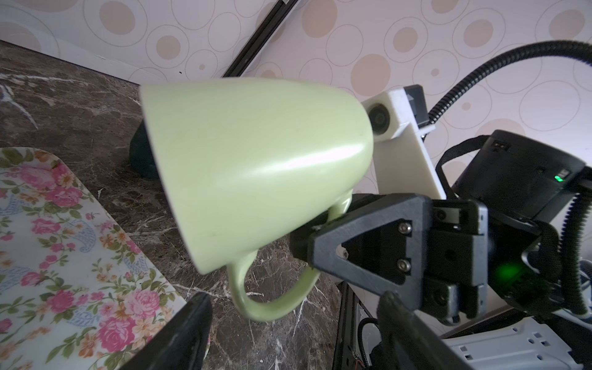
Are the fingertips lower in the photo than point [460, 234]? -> Yes.
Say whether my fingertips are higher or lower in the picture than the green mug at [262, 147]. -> The fingertips are lower in the picture.
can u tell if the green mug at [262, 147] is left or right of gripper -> Left, that's it.
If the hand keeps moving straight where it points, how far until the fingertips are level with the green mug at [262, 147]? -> The green mug at [262, 147] is 1.9 centimetres ahead.
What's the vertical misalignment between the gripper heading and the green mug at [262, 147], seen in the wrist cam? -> I'd say 6.2 centimetres up.
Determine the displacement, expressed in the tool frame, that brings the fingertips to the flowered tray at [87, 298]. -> The gripper should go 20.0 centimetres to the left, 9.5 centimetres down and 7.0 centimetres forward.
